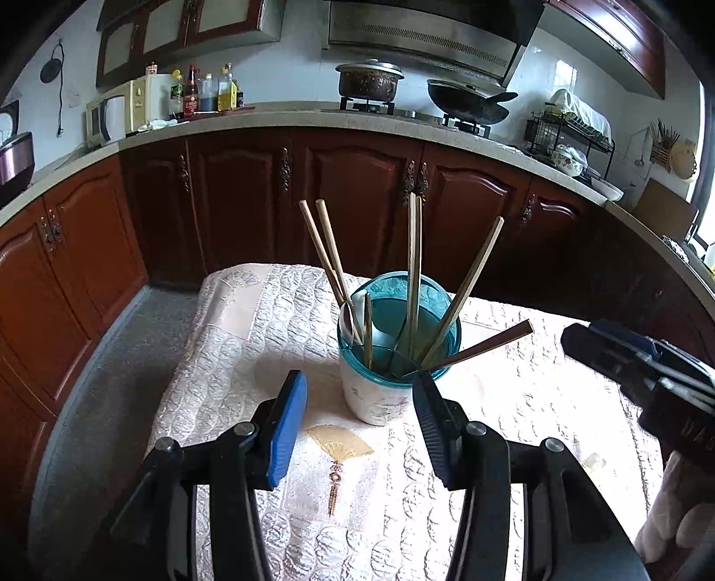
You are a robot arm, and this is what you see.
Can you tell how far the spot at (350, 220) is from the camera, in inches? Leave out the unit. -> 36.1
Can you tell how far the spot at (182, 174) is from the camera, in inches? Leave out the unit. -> 31.5
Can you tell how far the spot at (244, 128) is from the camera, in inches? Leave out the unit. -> 28.2
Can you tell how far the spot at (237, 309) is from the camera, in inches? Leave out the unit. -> 14.6
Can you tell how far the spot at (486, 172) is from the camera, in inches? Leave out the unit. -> 30.2
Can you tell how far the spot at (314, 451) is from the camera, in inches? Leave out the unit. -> 10.1
